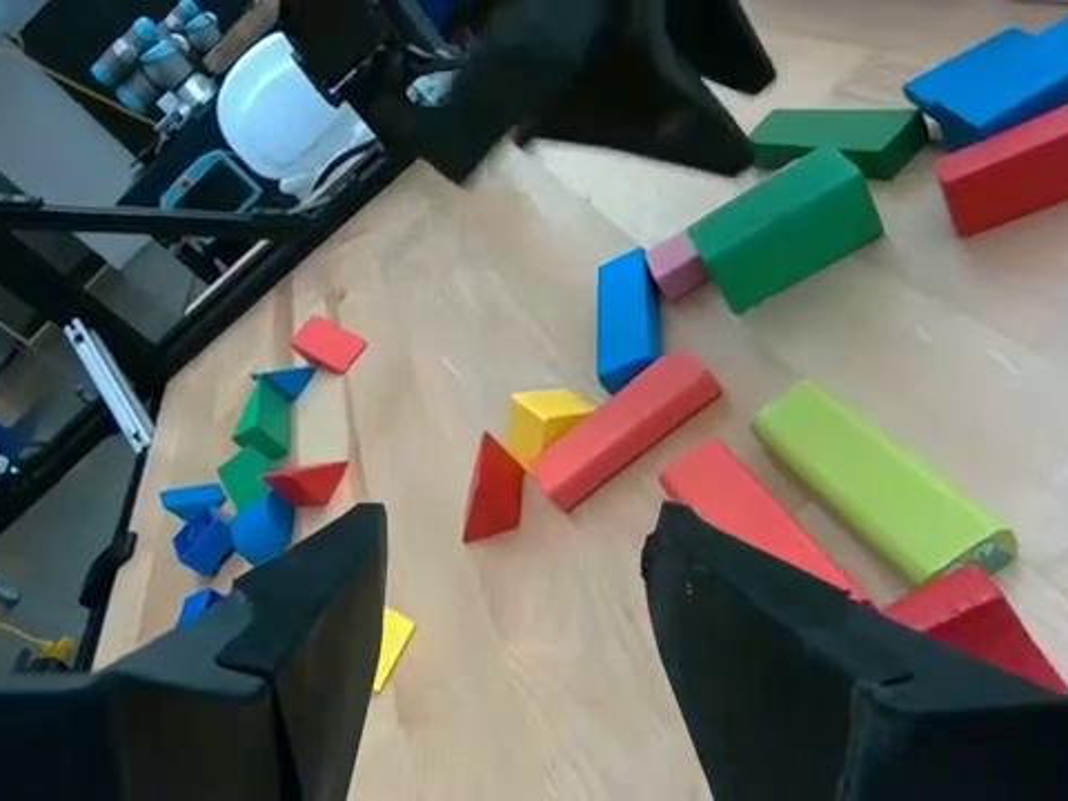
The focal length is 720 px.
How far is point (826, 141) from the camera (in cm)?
30.3
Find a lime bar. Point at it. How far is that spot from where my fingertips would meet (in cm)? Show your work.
Where the fingertips would meet: at (525, 530), depth ~ 10.9 cm
Lime bar: at (877, 481), depth ~ 19.8 cm
Ahead = object depth - fingertip depth = 19.8 - 10.9 = 8.9 cm
Right of the fingertips ~ 10.6 cm
Down from the fingertips ~ 0.2 cm
Distance = sqrt(ahead**2 + right**2 + down**2) = sqrt(8.9**2 + 10.6**2 + 0.2**2) = 13.8 cm
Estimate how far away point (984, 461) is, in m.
0.196
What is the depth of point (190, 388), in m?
0.712
